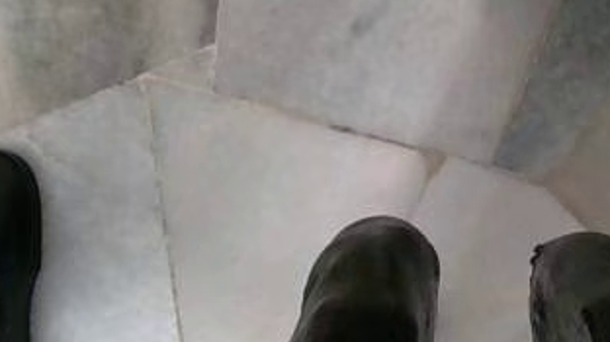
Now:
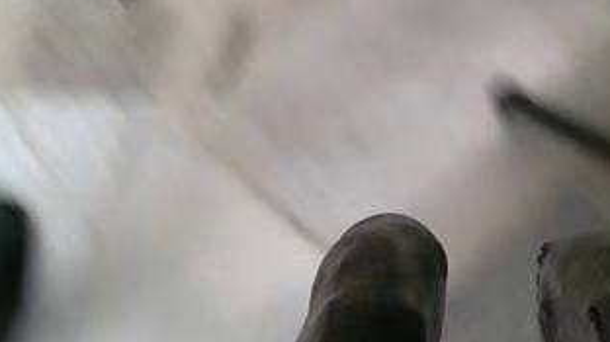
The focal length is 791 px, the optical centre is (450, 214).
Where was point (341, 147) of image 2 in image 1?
[348, 38]
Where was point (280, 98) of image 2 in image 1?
[271, 17]
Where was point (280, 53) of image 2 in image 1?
out of view
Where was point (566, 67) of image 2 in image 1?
out of view
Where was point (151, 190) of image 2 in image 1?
[193, 153]
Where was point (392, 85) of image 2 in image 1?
out of view
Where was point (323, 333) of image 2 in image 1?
on the gripper
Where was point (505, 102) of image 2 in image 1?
out of view
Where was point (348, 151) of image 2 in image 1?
[356, 38]
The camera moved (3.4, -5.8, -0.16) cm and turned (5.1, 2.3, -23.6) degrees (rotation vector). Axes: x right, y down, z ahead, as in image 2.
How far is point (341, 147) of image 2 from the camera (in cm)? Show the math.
In image 1: (348, 38)
Lens distortion: small
With the camera's turn undone = (348, 38) rotated by (-5.1, -2.3, 23.6) degrees = (382, 76)
Parallax in y = 76 - 147 = -71 px
Pixels from centre = 76 - 214 = -138 px
Depth = (focal length · move down - pixels from centre · move ahead) / parallax = (791 · (-5.8) - (-138) · (-0.16)) / (-71) = (-4587.8 - 22.08) / (-71) = -4609.88 / (-71) = 64.9 cm
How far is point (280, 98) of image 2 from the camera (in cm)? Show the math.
In image 1: (271, 17)
Lens distortion: small
With the camera's turn undone = (271, 17) rotated by (-5.1, -2.3, 23.6) degrees = (321, 27)
Parallax in y = 27 - 98 = -71 px
Pixels from centre = 27 - 214 = -187 px
Depth = (focal length · move down - pixels from centre · move ahead) / parallax = (791 · (-5.8) - (-187) · (-0.16)) / (-71) = (-4587.8 - 29.92) / (-71) = -4617.72 / (-71) = 65.0 cm
